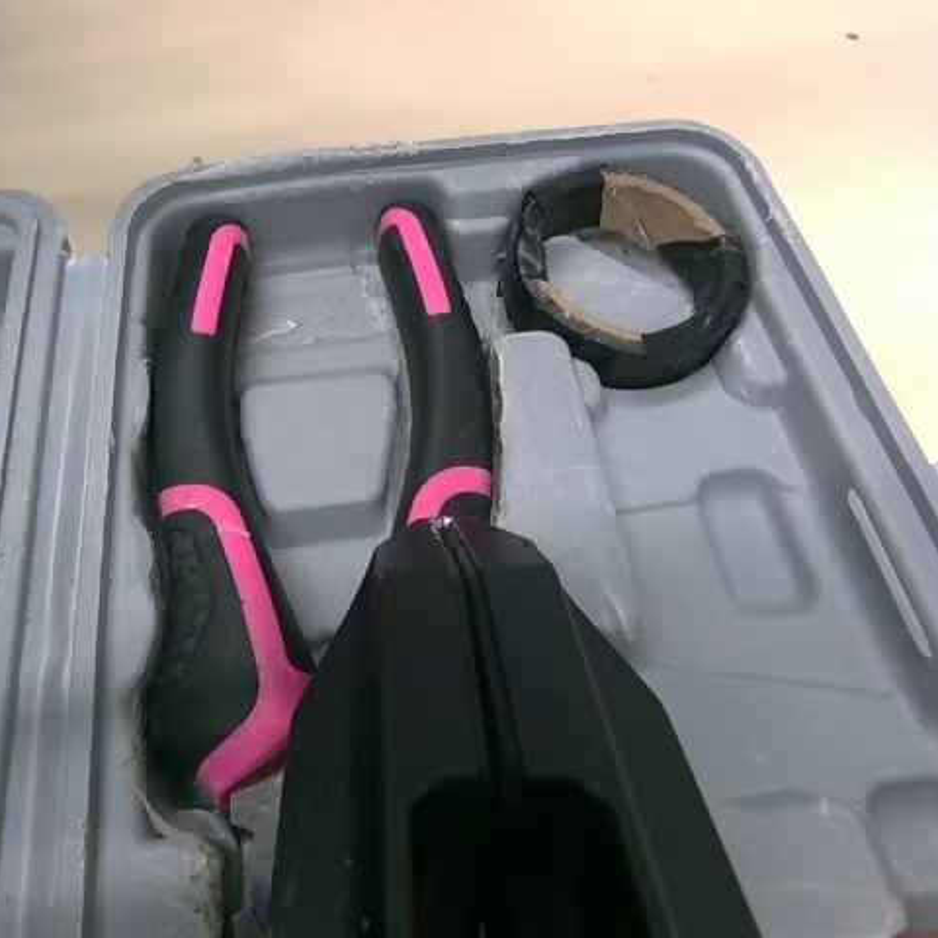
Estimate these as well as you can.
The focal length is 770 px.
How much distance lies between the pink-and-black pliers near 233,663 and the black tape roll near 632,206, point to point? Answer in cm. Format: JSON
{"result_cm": 11.2}
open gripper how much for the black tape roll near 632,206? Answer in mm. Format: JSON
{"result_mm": 44}
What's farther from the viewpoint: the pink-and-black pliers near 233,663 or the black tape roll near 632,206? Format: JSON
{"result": "black tape roll"}
